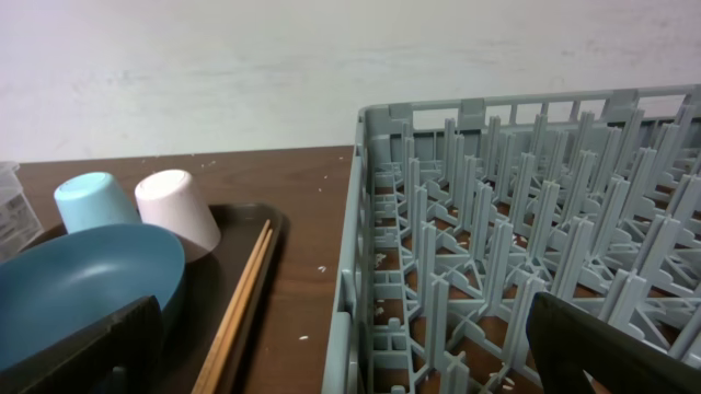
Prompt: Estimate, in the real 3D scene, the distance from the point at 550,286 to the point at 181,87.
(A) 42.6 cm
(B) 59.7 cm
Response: B

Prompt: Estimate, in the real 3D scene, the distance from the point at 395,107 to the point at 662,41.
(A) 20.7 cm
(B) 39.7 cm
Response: B

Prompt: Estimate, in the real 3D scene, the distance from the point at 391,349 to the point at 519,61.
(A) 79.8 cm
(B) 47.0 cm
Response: B

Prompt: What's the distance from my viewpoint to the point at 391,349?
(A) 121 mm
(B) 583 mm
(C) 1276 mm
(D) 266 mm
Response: D

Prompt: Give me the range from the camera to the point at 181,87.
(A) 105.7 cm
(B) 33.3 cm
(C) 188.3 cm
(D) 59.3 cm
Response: D

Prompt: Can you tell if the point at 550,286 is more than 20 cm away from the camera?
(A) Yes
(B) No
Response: A

